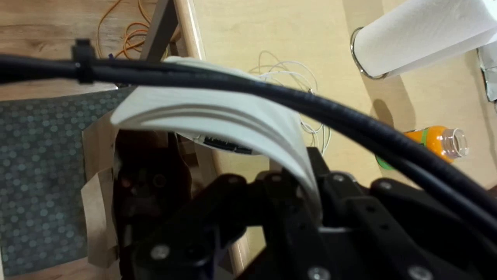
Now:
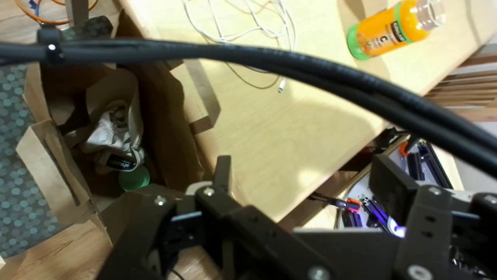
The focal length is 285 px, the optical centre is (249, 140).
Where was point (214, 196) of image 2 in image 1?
on the gripper
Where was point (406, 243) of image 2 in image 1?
on the gripper
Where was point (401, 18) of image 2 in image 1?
[427, 141]
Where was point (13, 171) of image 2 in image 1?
[49, 193]
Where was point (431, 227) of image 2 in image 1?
on the gripper
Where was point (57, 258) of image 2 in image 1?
out of view
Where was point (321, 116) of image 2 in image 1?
hidden
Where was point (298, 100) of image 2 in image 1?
hidden
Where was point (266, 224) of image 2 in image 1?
on the gripper
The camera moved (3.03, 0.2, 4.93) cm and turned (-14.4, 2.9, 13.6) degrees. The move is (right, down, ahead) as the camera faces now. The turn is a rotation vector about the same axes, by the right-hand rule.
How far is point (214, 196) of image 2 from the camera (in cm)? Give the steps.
In image 1: it moves with the camera, so can't triangulate
Estimated depth ≈ 11.5 cm
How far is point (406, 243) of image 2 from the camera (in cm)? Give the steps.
In image 1: it moves with the camera, so can't triangulate
Estimated depth ≈ 7.9 cm
